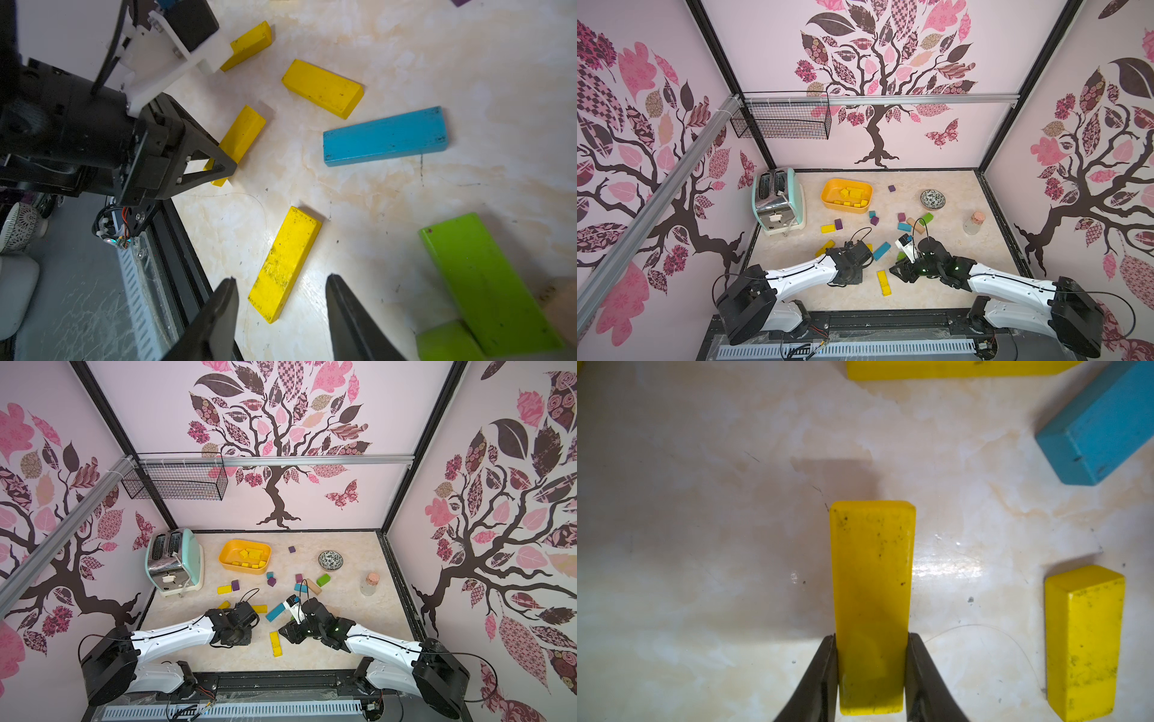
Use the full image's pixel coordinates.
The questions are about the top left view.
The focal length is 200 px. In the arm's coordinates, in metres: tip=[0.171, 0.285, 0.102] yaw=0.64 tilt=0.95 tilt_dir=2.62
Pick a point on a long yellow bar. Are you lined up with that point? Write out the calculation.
Long yellow bar: pixel (285, 262)
Going straight down, the gripper lands at: (335, 277)
Offset right in the picture: about -0.039 m
Offset up in the picture: about 0.010 m
Picture right, in the arm's axes = (cos(yaw), sin(yaw)) = (cos(0.64), sin(0.64)) = (0.802, 0.597)
Picture up, in the arm's axes = (-sin(yaw), cos(yaw)) = (-0.597, 0.802)
Move = offset right * picture right + offset up * picture up = -0.039 * (0.802, 0.597) + 0.010 * (-0.597, 0.802) = (-0.037, -0.015) m
New position = tip + move = (0.171, 0.285) + (-0.037, -0.015) = (0.134, 0.270) m
Distance to move = sqrt((-0.037)^2 + (-0.015)^2) = 0.040 m
Lined up (within 0.02 m)? 0.040 >= 0.02, so no
